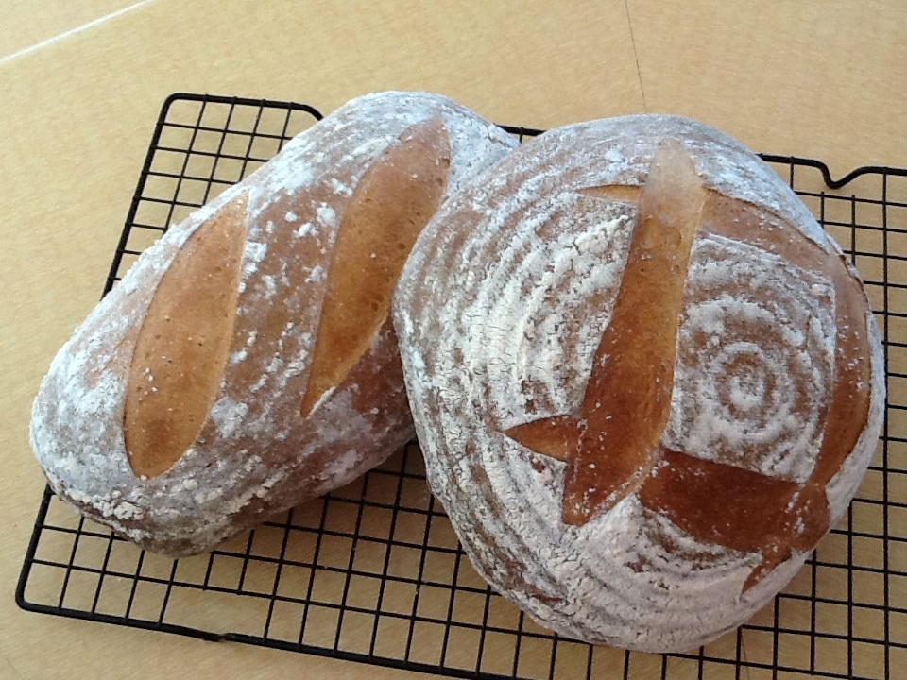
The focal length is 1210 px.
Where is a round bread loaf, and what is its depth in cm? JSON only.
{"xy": [636, 380], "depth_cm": 51.3}
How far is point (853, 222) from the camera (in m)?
0.673
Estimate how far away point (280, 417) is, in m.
0.564
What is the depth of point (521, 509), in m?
0.520
